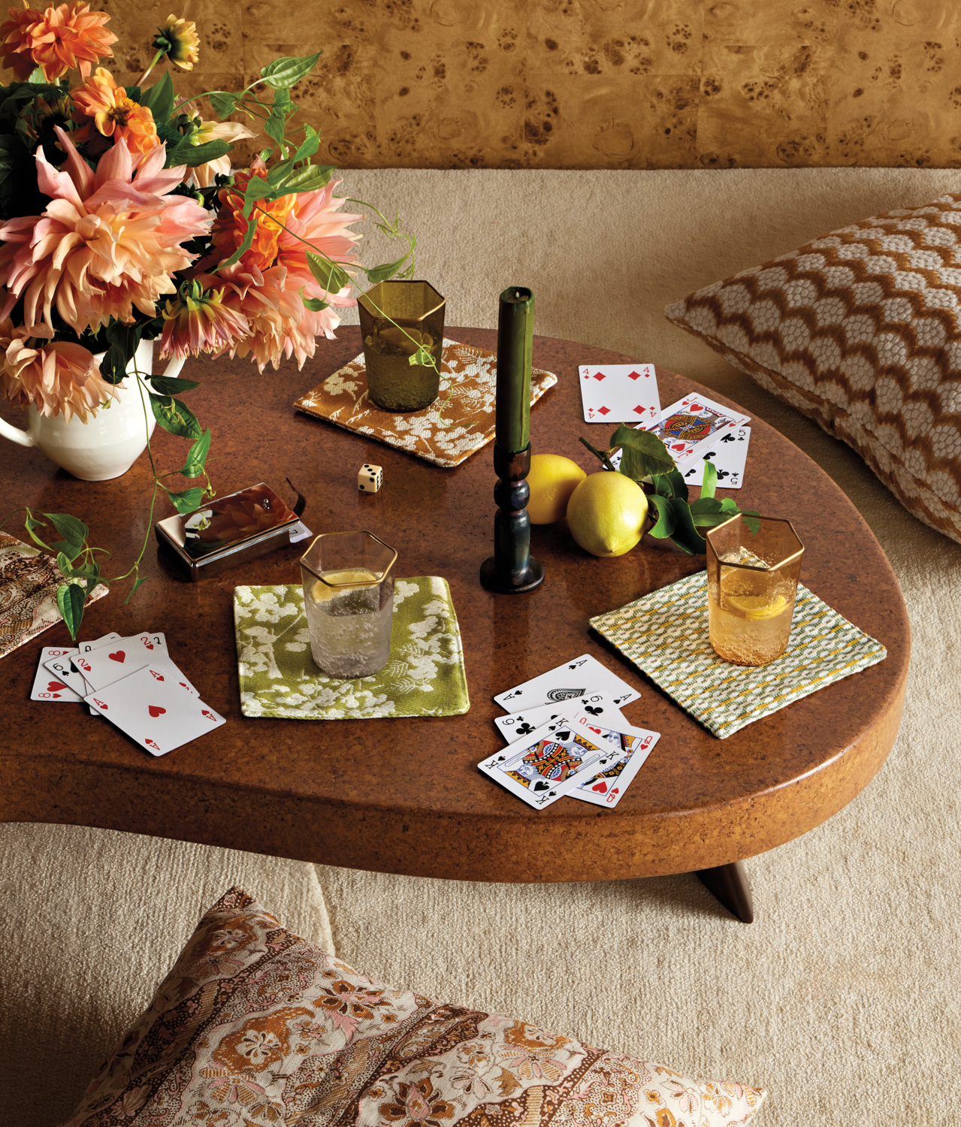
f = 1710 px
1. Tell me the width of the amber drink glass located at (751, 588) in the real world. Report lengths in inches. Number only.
2.5
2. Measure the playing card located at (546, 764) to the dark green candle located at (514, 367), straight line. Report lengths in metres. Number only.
0.270
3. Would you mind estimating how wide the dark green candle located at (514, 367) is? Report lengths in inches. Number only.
0.9
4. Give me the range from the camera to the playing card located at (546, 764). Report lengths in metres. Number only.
1.163
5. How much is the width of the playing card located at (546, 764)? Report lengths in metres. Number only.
0.051
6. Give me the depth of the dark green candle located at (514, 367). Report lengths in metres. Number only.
1.150
